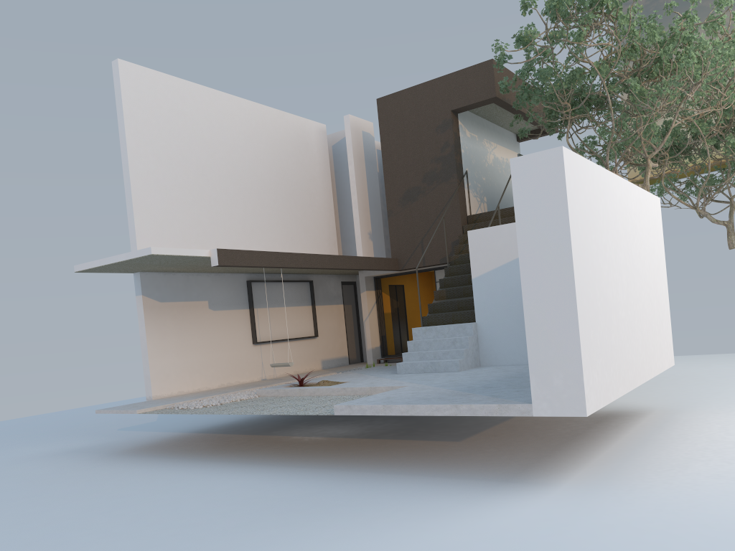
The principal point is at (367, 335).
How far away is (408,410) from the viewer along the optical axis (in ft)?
21.6

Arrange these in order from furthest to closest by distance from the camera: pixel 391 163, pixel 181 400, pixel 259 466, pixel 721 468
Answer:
1. pixel 391 163
2. pixel 181 400
3. pixel 259 466
4. pixel 721 468

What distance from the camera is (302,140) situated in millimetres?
14475

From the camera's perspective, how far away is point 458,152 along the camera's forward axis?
42.5ft

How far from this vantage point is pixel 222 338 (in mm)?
12130

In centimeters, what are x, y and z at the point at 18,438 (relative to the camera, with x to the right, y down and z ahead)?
(-712, 209, 1293)

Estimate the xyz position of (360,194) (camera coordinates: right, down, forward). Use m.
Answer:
(-0.16, -3.30, 14.78)

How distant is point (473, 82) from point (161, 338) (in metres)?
7.72

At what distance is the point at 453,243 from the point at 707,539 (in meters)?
9.39

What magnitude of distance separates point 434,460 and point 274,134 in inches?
360

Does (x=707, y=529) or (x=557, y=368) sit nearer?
(x=707, y=529)

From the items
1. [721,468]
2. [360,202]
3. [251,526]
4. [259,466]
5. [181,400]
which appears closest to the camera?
[251,526]

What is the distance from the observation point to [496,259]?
33.4 ft

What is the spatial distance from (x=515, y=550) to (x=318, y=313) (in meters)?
10.6

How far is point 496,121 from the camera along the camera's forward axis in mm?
14406

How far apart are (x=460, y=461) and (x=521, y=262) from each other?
8.12ft

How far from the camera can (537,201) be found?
5.64m

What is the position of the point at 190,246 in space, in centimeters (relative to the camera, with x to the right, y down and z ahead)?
(-326, -164, 1166)

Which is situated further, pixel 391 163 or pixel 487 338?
pixel 391 163

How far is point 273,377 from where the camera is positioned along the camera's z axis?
43.2 ft

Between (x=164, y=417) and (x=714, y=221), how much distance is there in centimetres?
1409

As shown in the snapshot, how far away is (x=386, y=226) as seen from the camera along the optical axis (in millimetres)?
17085

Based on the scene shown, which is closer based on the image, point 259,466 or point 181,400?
point 259,466
